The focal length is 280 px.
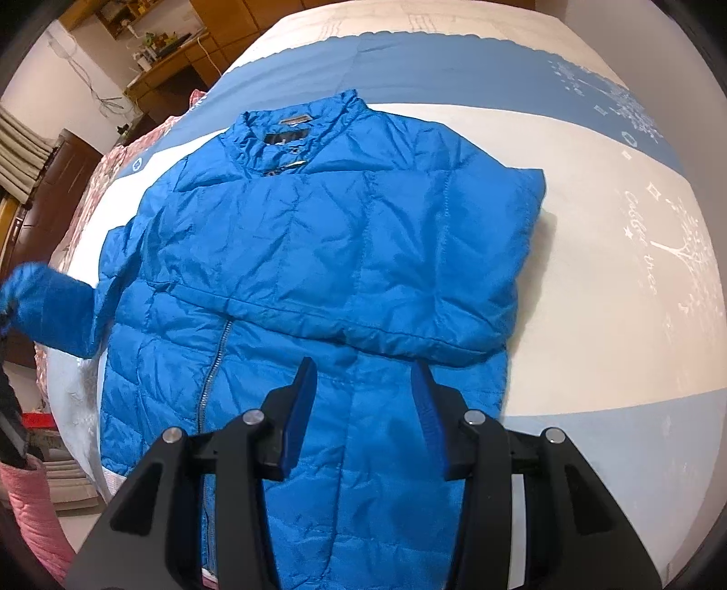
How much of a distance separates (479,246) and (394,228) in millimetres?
68

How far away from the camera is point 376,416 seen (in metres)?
0.181

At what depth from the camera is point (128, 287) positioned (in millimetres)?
280

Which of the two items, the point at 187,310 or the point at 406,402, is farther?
the point at 187,310

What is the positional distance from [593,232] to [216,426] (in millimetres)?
383

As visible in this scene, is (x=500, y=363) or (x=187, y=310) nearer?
(x=500, y=363)

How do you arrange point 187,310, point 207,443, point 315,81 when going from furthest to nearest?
point 315,81
point 187,310
point 207,443

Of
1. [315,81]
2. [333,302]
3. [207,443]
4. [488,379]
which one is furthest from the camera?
[315,81]

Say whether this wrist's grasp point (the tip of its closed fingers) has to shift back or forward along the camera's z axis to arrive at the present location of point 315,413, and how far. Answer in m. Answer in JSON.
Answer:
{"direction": "forward", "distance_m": 0.058}

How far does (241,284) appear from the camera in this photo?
9.23 inches

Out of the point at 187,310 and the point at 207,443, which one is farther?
the point at 187,310

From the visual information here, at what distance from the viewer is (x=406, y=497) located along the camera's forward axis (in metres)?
0.159

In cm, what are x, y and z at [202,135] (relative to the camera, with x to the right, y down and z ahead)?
(-27.0, -28.2, 36.0)

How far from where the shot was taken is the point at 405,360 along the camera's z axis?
0.192m

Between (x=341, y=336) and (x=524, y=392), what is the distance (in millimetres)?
147

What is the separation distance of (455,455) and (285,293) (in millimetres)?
186

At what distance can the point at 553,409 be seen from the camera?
6.81 inches

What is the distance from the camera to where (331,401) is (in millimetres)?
189

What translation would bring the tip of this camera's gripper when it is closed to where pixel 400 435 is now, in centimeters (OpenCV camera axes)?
(2.4, 5.3, 4.4)

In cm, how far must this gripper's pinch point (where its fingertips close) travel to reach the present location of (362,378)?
6.5

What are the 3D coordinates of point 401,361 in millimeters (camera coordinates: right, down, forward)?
(27, 41, 193)

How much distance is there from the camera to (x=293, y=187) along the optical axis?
0.829 ft

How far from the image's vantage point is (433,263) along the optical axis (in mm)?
203

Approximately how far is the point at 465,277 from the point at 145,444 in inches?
14.35

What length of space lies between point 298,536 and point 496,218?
28.7 cm

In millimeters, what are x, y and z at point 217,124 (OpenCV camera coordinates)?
(-243, -299, 360)

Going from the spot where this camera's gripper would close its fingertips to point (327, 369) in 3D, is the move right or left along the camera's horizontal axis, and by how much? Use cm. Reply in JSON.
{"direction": "left", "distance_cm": 2.6}
